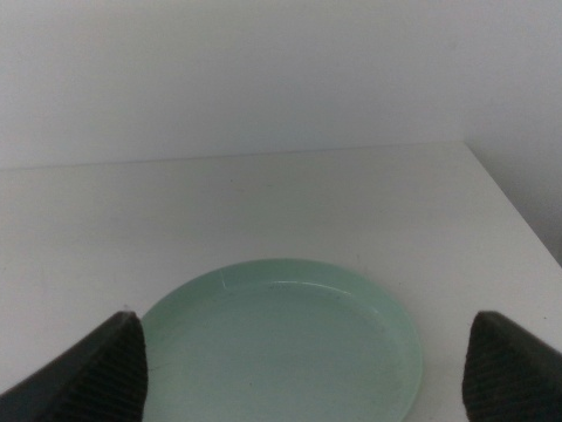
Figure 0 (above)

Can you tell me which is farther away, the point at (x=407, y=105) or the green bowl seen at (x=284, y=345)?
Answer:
point at (x=407, y=105)
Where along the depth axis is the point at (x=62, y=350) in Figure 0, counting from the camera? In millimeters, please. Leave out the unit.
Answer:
369
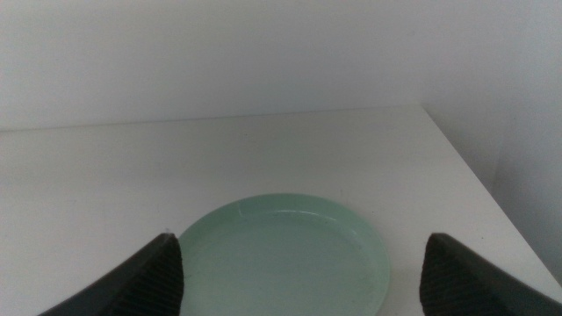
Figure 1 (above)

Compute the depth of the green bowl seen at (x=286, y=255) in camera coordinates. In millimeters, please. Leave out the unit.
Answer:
364
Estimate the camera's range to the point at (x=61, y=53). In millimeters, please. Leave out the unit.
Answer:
602
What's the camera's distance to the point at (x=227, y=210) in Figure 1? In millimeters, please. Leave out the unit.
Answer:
396
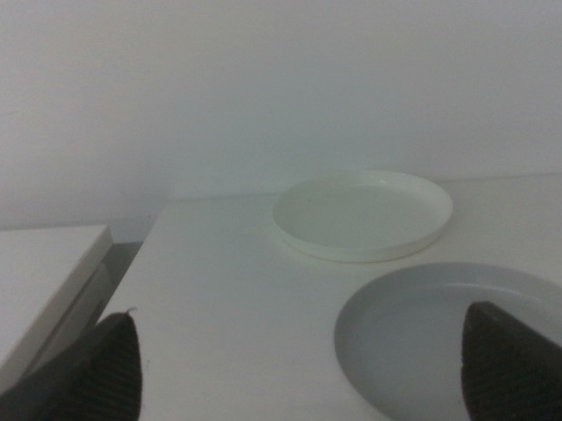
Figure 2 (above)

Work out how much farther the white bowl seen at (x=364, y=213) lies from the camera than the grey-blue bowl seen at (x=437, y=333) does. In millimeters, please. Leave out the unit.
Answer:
196
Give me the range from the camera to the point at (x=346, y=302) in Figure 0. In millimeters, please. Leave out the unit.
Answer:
391
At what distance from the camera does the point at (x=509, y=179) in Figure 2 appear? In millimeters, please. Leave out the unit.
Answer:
639
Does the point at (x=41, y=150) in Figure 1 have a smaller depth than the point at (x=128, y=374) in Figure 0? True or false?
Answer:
false
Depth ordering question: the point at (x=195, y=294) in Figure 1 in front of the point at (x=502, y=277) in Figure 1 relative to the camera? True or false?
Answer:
false
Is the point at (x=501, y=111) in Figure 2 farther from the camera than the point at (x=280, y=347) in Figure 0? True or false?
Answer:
true
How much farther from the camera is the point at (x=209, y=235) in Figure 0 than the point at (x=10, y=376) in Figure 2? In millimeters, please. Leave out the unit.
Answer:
72
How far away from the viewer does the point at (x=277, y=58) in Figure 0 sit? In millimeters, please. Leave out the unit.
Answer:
598
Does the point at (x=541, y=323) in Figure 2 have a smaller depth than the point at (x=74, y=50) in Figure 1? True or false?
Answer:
true
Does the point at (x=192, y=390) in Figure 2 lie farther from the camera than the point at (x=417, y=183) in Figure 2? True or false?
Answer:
false
